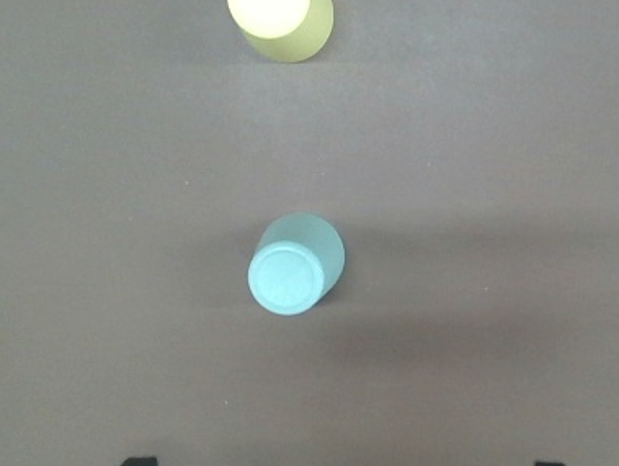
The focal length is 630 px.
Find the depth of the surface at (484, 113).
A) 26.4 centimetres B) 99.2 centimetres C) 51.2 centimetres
C
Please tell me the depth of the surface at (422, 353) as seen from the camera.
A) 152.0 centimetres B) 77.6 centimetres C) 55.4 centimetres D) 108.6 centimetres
C
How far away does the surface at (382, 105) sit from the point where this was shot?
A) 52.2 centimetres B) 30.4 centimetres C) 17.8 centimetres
A
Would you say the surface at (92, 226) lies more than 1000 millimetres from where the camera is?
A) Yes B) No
B
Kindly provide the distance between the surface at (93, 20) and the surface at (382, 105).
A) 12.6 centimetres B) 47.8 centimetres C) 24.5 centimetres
C
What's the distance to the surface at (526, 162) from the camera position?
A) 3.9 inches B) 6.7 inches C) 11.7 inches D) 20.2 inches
D
